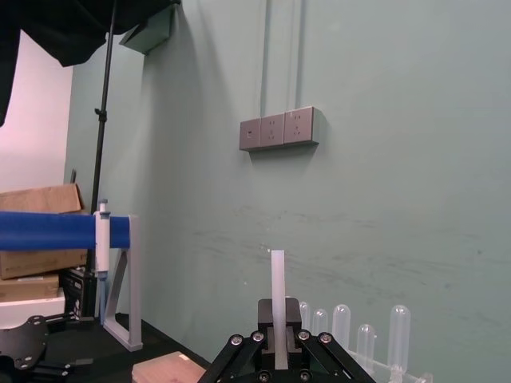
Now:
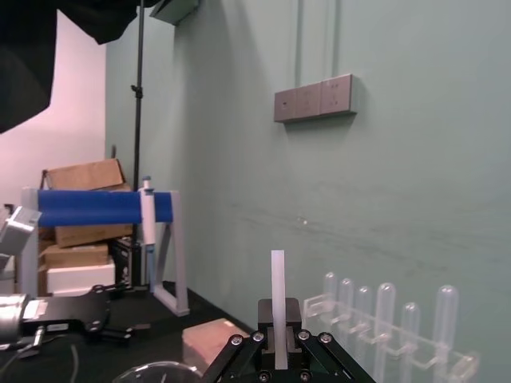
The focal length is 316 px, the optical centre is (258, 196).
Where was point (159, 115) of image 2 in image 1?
[123, 140]
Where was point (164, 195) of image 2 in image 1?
[122, 219]
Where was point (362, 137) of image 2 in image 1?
[324, 167]
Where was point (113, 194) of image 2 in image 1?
[65, 217]
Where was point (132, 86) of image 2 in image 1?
[96, 110]
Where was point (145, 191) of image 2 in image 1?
[101, 214]
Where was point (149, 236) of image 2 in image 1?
[102, 263]
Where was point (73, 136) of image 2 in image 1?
[28, 158]
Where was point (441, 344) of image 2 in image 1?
[396, 367]
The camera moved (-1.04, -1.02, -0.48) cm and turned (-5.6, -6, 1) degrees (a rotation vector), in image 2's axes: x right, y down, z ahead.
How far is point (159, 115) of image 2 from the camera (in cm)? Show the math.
Match in image 1: (123, 140)
Lens distortion: small
Without the rotation = (123, 140) rotated by (5.6, 6, -1) degrees = (157, 112)
Disparity in y = 112 - 115 = -3 px, too small to triangulate
Depth by eye ≈ 167.3 cm
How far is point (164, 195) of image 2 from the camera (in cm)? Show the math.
Match in image 1: (122, 219)
Lens distortion: small
Without the rotation = (122, 219) rotated by (5.6, 6, -1) degrees = (160, 190)
Disparity in y = 190 - 195 = -5 px, too small to triangulate
Depth by eye ≈ 71.6 cm
